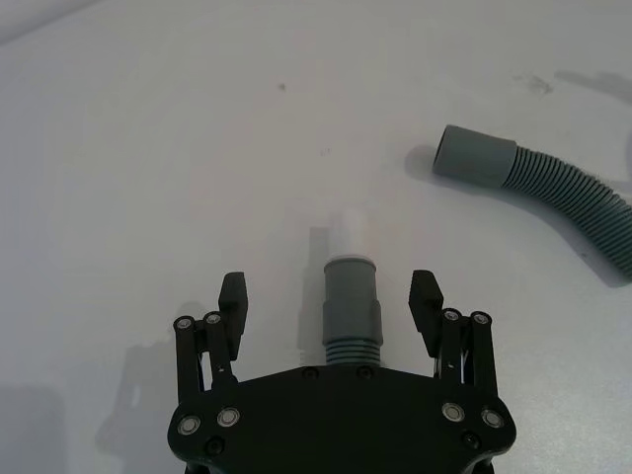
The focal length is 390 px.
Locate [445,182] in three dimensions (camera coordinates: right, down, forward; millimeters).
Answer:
(82, -35, 243)

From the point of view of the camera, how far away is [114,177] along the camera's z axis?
249 mm

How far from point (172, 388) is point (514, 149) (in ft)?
0.731

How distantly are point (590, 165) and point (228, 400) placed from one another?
264mm

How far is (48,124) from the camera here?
0.268m

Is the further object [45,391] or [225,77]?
[225,77]

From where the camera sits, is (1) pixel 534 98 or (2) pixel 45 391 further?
(1) pixel 534 98

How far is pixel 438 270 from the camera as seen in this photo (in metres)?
0.218

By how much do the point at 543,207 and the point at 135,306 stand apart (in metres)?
0.244

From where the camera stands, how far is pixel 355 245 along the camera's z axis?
0.209 meters

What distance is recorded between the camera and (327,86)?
282 mm

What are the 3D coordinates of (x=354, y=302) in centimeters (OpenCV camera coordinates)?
(1.8, 3.0, 18.2)

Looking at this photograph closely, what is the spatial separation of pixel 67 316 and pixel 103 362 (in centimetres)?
3.5

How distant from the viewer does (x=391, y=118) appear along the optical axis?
26.8cm

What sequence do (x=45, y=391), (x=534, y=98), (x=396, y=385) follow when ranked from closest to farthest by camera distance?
1. (x=396, y=385)
2. (x=45, y=391)
3. (x=534, y=98)

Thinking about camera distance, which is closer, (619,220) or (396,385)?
(396,385)

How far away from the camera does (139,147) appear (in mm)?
259

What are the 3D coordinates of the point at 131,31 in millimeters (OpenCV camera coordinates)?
(-146, -166, 307)

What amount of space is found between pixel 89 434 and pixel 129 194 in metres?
0.136

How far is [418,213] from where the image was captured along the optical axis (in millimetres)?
234

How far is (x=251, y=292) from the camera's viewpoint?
21.6cm

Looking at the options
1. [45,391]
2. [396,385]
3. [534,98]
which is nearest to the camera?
[396,385]

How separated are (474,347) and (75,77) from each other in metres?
0.320
